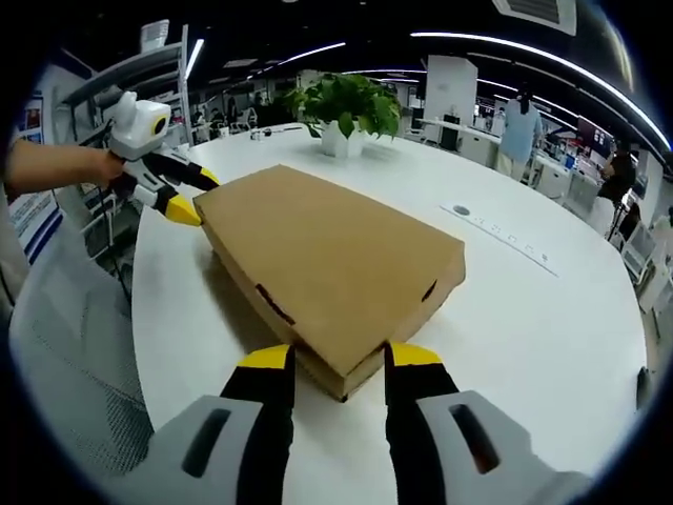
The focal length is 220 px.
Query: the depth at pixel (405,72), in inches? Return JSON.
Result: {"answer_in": 178.0}
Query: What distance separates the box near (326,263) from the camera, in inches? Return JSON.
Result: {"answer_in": 5.8}
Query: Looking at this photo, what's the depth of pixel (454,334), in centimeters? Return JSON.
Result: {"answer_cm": 20.1}
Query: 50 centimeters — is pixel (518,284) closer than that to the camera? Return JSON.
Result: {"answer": true}
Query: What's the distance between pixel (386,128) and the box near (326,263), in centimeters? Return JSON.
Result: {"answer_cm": 64.0}
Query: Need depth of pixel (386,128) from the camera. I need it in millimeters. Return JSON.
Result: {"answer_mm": 626}
